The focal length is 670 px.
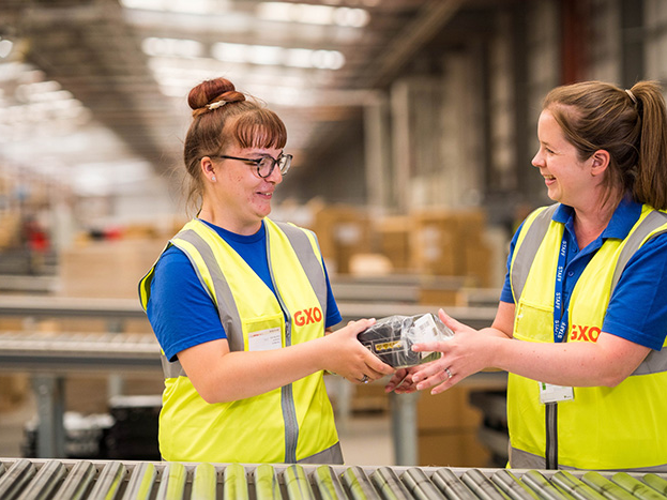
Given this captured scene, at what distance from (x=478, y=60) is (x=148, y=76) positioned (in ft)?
24.2

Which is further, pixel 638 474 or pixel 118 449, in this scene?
pixel 118 449

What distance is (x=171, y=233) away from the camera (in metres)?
7.79

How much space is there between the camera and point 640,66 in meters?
9.89

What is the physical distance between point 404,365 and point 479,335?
179 mm

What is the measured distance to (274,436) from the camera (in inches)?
61.0

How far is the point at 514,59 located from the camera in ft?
44.2

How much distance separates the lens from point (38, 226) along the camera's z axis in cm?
1669

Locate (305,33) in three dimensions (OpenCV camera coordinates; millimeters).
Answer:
(-508, -3939, 12273)

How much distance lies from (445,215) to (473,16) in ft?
26.9

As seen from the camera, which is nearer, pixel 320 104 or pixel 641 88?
pixel 641 88

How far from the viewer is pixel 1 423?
612 cm

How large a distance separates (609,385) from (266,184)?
897 millimetres

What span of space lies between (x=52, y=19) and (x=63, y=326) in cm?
634

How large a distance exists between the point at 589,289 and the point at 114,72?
14.3 m

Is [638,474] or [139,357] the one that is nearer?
[638,474]

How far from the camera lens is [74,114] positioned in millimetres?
17948

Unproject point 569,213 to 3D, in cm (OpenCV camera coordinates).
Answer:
(59, -9, 170)

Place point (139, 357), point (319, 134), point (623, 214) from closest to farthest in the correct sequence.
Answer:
point (623, 214) → point (139, 357) → point (319, 134)

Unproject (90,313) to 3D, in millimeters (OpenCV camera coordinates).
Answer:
(-1622, 421, 4466)

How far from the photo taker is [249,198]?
1.62m

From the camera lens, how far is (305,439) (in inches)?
62.7

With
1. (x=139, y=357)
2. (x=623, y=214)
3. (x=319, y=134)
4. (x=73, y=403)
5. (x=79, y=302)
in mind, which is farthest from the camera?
(x=319, y=134)
